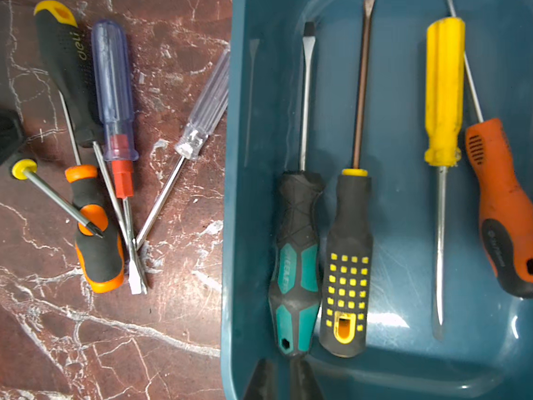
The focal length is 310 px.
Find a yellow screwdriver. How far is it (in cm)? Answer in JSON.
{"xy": [446, 30], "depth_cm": 15.4}
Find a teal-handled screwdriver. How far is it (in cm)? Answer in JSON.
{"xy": [294, 297], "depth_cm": 16.9}
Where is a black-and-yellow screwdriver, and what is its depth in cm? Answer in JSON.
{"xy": [61, 42], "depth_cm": 19.4}
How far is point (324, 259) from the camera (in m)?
0.19
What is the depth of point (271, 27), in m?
0.15
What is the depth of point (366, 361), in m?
0.19
